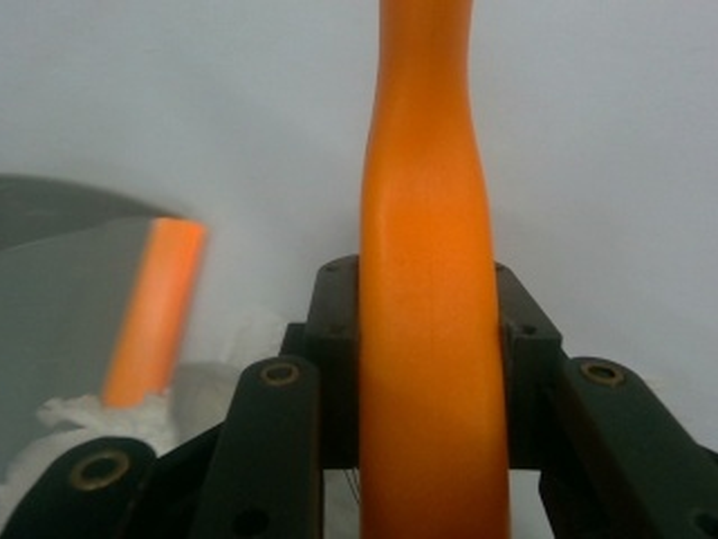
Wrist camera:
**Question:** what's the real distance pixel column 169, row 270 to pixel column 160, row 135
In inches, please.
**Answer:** ~2.6 inches

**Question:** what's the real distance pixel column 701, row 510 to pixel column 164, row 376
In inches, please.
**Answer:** ~6.1 inches

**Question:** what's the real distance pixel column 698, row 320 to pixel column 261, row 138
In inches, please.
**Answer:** ~6.5 inches

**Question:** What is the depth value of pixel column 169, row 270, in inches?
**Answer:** ~6.7 inches

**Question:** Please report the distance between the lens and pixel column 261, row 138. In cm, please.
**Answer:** ~19.5 centimeters

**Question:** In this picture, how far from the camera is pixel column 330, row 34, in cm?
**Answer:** ~20.9 centimeters

